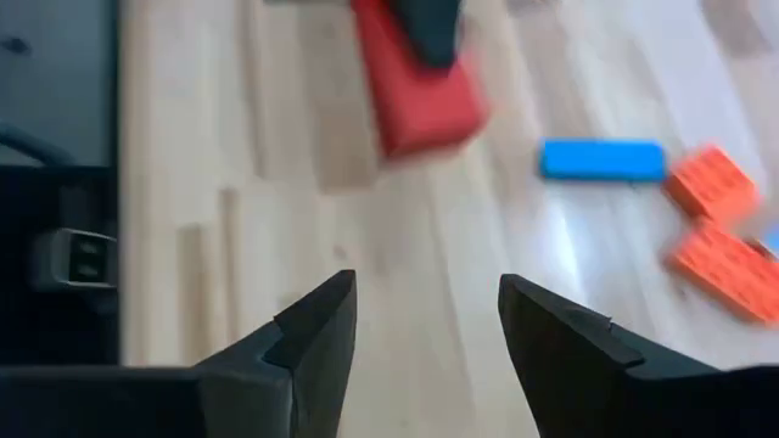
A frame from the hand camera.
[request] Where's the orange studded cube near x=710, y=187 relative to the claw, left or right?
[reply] Right.
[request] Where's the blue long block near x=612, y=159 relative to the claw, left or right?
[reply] Right.
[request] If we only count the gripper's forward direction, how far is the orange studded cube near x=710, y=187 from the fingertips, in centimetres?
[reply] 14.0 cm.
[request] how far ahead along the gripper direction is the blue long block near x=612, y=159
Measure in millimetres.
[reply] 165 mm.
